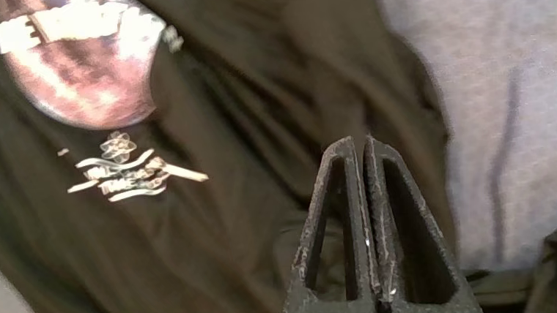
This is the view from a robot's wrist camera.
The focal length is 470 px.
Operator: Can you tell how far the spot at <297, 197> is from the camera? (Unit: centimeters)
Robot: 27.6 cm.
Operator: which of the spot at <522, 263> and the spot at <114, 212> does the camera see from farther away
Robot: The spot at <114, 212>.
Operator: Please tell me the depth of the spot at <490, 74> as seen from the camera. (Unit: centimeters)
Robot: 24.0 cm.
Operator: From the camera, how far is the spot at <288, 3>? (Unit: centimeters)
Robot: 23.4 cm.
Operator: Camera distance of the spot at <434, 182>? (Unit: centimeters)
Robot: 23.6 cm.
